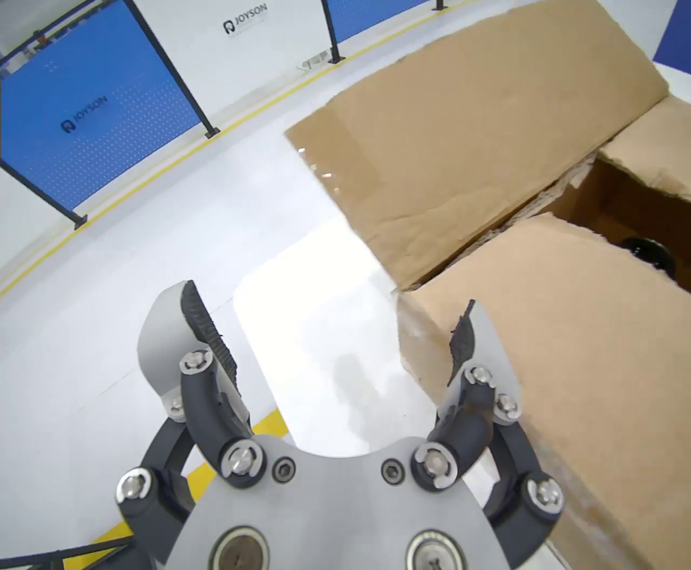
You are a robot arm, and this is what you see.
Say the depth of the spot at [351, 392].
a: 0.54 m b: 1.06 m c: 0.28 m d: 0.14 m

c: 0.28 m

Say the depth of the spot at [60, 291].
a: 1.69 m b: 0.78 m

a: 1.69 m

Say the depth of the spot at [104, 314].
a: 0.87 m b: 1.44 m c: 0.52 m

b: 1.44 m

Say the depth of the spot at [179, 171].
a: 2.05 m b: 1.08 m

a: 2.05 m

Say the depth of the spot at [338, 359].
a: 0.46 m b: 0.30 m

b: 0.30 m

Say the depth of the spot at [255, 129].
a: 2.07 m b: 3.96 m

a: 2.07 m

